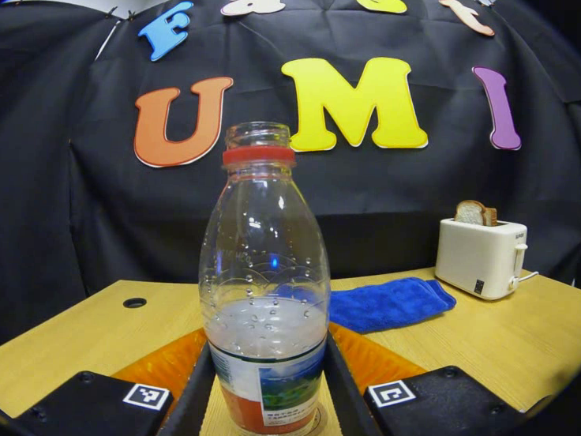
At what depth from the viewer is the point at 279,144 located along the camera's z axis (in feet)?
0.320

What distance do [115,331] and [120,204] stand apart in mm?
399

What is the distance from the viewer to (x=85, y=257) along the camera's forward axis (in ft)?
1.821

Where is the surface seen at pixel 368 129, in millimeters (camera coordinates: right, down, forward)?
(181, -230, 522)

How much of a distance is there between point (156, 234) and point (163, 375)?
22.10 inches

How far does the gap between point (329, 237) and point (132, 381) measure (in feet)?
1.645

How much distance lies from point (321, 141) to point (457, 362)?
0.526 m

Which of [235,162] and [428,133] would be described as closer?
[235,162]

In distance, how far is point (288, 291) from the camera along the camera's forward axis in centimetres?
9.2

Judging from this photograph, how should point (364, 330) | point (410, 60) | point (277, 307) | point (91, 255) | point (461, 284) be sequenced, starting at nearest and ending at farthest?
point (277, 307) < point (364, 330) < point (461, 284) < point (410, 60) < point (91, 255)

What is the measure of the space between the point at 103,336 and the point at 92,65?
980 millimetres

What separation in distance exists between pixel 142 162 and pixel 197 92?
253 millimetres

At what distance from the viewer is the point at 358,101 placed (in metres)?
0.518

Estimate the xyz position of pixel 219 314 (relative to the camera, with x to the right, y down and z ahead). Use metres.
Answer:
(-0.029, 0.045, 0.092)

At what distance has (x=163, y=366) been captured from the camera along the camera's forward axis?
8.4 cm

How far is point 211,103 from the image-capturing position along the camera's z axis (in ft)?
1.794

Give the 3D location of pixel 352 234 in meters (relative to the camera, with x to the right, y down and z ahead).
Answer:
(0.138, 0.040, 0.542)

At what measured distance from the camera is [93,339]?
0.837 feet

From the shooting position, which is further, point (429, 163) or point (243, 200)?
point (429, 163)

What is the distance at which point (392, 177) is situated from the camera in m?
0.524

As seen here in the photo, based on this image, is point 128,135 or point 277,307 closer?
point 277,307

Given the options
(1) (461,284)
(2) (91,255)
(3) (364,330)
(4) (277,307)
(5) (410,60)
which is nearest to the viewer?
(4) (277,307)

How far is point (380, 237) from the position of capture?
544 millimetres
